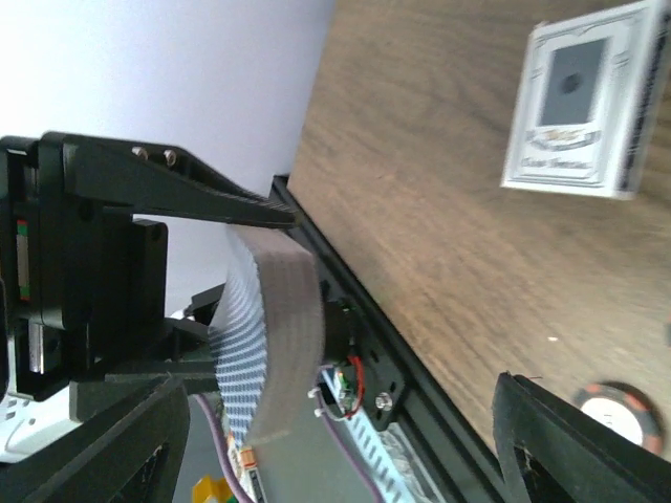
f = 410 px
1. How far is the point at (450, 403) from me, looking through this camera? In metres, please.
about 0.304 m
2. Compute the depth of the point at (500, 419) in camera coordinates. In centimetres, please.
about 9.1 cm
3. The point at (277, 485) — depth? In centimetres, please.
about 58.6 cm
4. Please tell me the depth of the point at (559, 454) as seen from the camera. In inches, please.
about 2.7 in
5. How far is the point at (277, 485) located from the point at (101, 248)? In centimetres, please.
about 54.9 cm
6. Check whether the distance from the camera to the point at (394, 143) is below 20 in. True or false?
true
